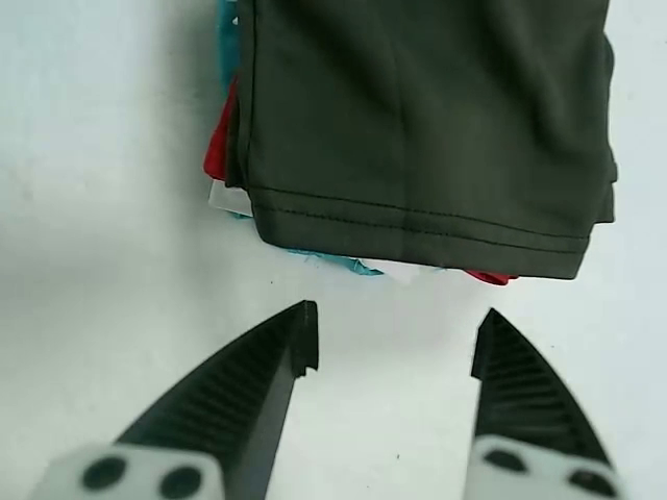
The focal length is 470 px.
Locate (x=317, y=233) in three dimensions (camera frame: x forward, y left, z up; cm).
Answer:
(14.8, 0.8, 0.5)

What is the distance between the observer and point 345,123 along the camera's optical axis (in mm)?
152

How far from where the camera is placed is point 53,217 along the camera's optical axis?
0.695ft

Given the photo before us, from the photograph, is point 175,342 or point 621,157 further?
point 621,157

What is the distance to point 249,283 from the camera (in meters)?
0.228

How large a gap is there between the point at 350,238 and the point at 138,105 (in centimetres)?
13.7

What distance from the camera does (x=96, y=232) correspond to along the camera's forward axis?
0.215m

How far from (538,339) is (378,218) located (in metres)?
0.157

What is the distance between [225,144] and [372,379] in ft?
0.445

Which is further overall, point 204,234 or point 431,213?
point 204,234

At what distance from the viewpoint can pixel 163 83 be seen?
0.731 feet

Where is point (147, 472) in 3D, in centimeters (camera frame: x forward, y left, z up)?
(7.1, 3.0, -3.3)

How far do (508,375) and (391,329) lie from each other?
0.444 feet

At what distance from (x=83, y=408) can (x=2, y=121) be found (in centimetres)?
13.4

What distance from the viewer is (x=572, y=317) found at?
263mm

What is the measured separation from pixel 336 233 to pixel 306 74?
0.177ft

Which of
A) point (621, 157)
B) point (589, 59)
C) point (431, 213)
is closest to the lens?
point (431, 213)

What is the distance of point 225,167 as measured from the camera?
0.170 metres

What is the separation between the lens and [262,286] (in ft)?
0.751

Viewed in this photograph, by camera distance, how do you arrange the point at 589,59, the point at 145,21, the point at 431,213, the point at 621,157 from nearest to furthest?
the point at 431,213 < the point at 589,59 < the point at 145,21 < the point at 621,157

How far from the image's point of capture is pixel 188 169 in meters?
0.224

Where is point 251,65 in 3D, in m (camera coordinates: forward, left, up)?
(0.157, 0.031, 0.062)
